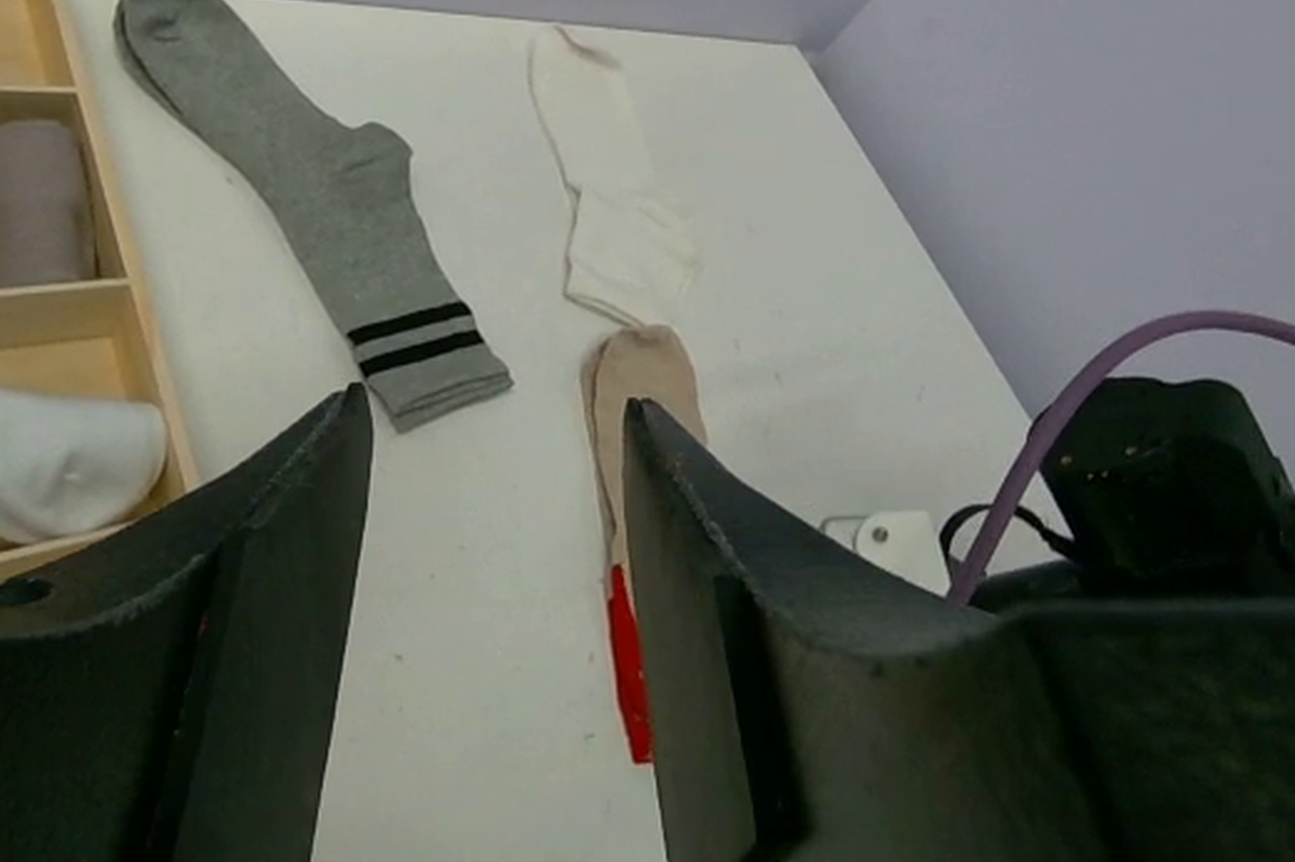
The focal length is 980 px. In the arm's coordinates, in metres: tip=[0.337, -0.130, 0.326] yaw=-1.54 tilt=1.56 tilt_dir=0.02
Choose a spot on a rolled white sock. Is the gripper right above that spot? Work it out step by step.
Rolled white sock: pixel (3, 465)
Going straight down, the gripper lands at: (131, 795)
Gap right in the image ≈ -0.079 m
Gap up in the image ≈ 0.091 m
Image right, in the arm's axes = (cos(yaw), sin(yaw)) = (cos(-1.54), sin(-1.54)) = (0.031, -1.000)
Image up, in the arm's axes = (-sin(yaw), cos(yaw)) = (1.000, 0.031)
Move = gap right × image right + gap up × image up = -0.079 × (0.031, -1.000) + 0.091 × (1.000, 0.031) = (0.089, 0.082) m
New position = tip + move = (0.337, -0.130) + (0.089, 0.082) = (0.426, -0.048) m
Length of the move = √(0.089² + 0.082²) = 0.121 m
Lined up (within 0.02 m)? 0.121 ≥ 0.02, so no
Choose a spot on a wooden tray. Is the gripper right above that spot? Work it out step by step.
Wooden tray: pixel (110, 331)
Going straight down, the gripper lands at: (131, 795)
Gap right in the image ≈ -0.060 m
Gap up in the image ≈ 0.188 m
Image right, in the arm's axes = (cos(yaw), sin(yaw)) = (cos(-1.54), sin(-1.54)) = (0.031, -1.000)
Image up, in the arm's axes = (-sin(yaw), cos(yaw)) = (1.000, 0.031)
Move = gap right × image right + gap up × image up = -0.060 × (0.031, -1.000) + 0.188 × (1.000, 0.031) = (0.186, 0.066) m
New position = tip + move = (0.337, -0.130) + (0.186, 0.066) = (0.523, -0.064) m
Length of the move = √(0.186² + 0.066²) = 0.197 m
Lined up (within 0.02 m)? 0.197 ≥ 0.02, so no
